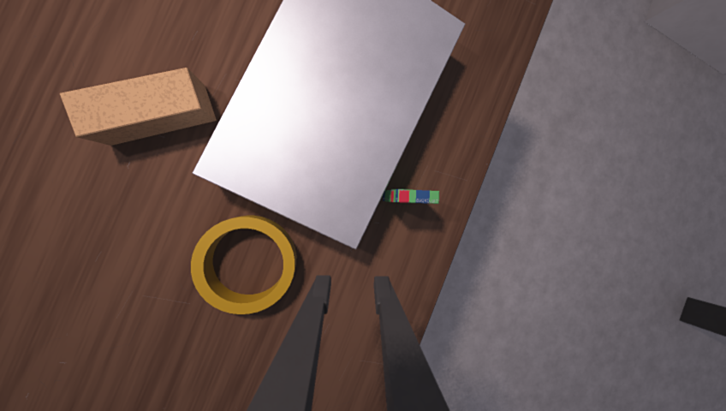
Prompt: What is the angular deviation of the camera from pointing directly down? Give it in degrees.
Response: 10 deg

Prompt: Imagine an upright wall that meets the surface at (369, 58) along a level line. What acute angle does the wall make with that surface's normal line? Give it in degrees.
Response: 0 deg

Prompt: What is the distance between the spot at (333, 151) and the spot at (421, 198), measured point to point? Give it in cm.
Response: 9.6 cm

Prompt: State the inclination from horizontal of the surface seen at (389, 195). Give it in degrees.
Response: 90 deg

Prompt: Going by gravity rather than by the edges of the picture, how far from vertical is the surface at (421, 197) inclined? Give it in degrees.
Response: 90 deg

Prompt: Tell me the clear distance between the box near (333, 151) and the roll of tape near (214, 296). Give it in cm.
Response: 1.5 cm

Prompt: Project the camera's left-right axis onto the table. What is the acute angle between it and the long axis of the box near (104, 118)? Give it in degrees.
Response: 17 deg

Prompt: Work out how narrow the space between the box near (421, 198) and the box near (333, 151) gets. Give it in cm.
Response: 0.9 cm

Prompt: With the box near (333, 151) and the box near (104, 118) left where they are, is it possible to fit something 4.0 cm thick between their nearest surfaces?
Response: Nope

